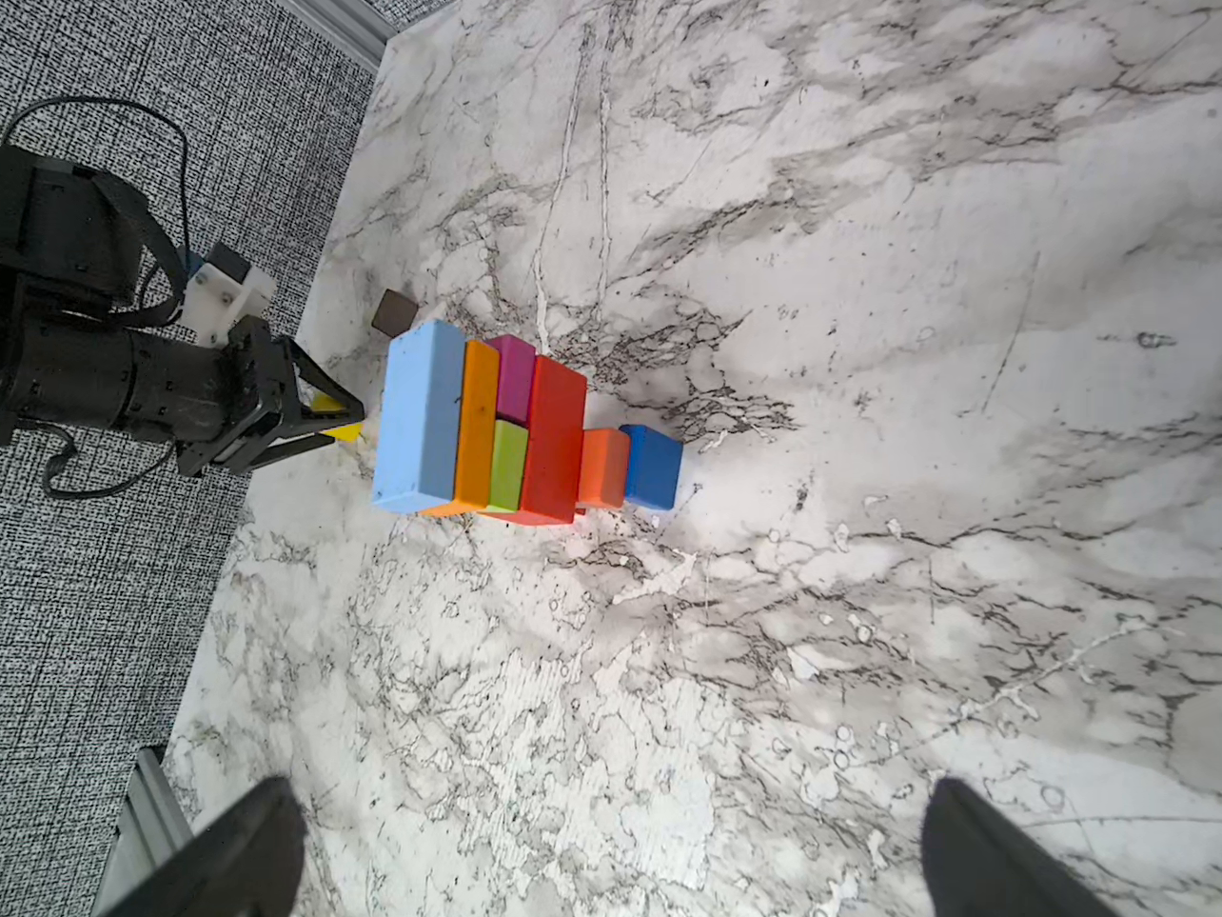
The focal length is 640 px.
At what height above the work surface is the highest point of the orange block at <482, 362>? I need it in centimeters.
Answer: 10 cm
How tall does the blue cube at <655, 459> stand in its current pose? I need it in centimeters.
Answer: 3 cm
